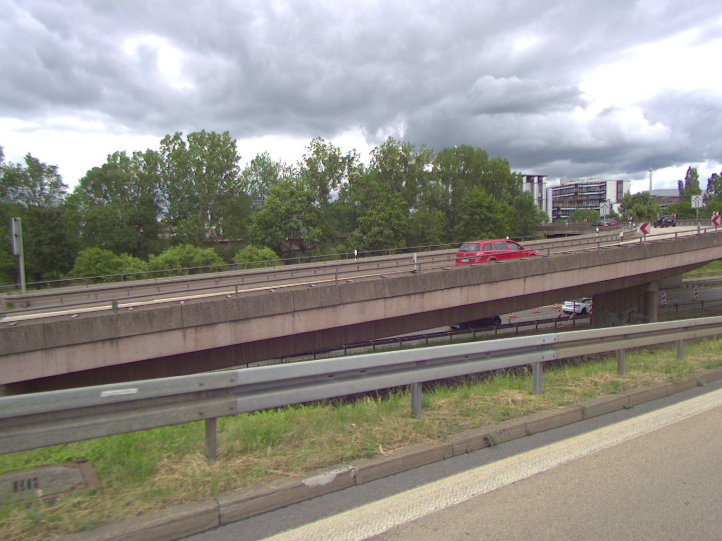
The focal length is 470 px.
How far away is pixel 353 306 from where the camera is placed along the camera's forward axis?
45.8 feet

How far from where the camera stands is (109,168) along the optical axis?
57.8 meters

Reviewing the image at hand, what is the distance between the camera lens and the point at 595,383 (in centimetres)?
611

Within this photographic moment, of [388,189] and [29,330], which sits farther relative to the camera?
[388,189]

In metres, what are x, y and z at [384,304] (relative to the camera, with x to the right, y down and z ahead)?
(0.70, 1.02, 14.52)

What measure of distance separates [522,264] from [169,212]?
59.0 metres

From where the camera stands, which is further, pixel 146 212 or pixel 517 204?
pixel 517 204

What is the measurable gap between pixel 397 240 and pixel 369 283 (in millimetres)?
50841

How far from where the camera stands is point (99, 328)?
10.6m

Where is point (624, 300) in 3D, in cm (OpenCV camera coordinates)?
(1702, 188, 3145)

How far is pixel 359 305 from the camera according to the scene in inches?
554

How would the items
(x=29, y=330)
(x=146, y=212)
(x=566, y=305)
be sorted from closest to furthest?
1. (x=29, y=330)
2. (x=566, y=305)
3. (x=146, y=212)

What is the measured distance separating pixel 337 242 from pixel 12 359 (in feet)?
192

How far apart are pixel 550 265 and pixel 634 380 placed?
40.8 ft

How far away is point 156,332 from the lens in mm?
11267

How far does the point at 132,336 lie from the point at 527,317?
101ft

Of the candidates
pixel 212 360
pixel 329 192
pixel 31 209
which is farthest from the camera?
pixel 329 192

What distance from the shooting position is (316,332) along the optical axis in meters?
17.8

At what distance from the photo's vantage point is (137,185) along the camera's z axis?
60620 mm

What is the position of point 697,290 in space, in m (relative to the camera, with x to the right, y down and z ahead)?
(37.49, 2.20, 54.70)

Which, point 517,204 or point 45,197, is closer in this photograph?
point 45,197

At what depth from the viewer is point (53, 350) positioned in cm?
1021

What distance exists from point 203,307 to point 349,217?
66132 mm
